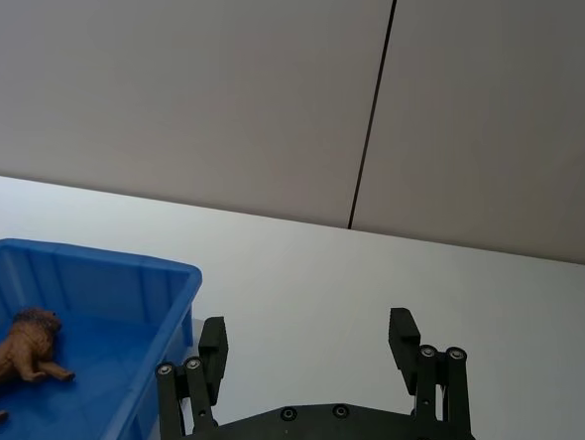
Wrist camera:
> The box at (101, 258): more than 42 centimeters from the lens or not?
No.
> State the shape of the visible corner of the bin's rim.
The corner of the rim is rounded.
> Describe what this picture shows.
A black two-fingered gripper is held over a white surface beside a blue plastic bin containing a brown animal figurine, with a plain pale wall behind.
> Are the camera and the point at (527, 180) more than 59 centimeters apart?
No.
> How far is the point at (482, 288) from me, looking through this camera?
I'd say 44.5 centimeters.
> How far away does the point at (486, 242) sit from the point where this was shot?
Its depth is about 51.4 centimeters.
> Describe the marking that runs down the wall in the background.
A thin, dark, slightly slanted line runs down the wall.
